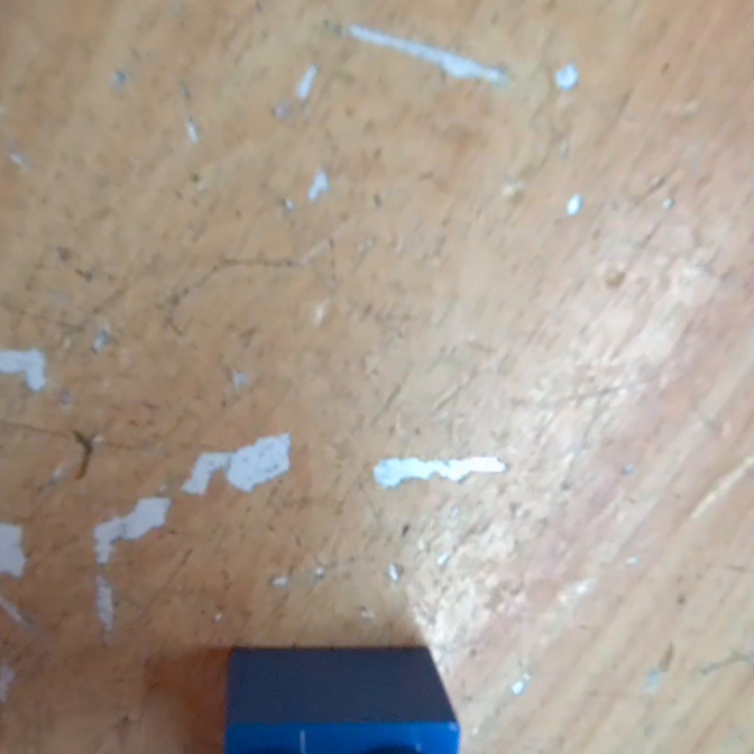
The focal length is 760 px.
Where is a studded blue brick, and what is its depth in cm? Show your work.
Pixel: (343, 728)
Edge pixels: (225, 738), (457, 737)
Apparent size = √((457 − 225)² + (738 − 737)²) = 232 px
Physical size ≈ 3.1 cm
Depth = focal length × physical size ÷ apparent size = 760 × 3.1 ÷ 232 = 10.2 cm
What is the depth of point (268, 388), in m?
0.103
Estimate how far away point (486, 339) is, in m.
0.105
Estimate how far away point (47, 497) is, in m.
0.104
